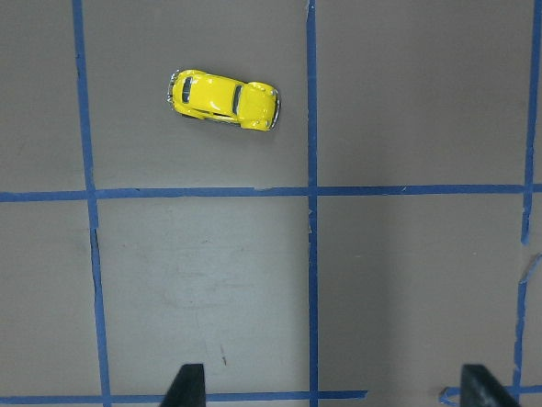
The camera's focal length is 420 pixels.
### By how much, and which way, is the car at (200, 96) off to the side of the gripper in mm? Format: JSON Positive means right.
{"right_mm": -111}

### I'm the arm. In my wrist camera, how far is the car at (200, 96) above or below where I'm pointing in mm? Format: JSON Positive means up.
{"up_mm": 157}

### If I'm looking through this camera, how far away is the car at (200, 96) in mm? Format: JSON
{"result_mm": 435}

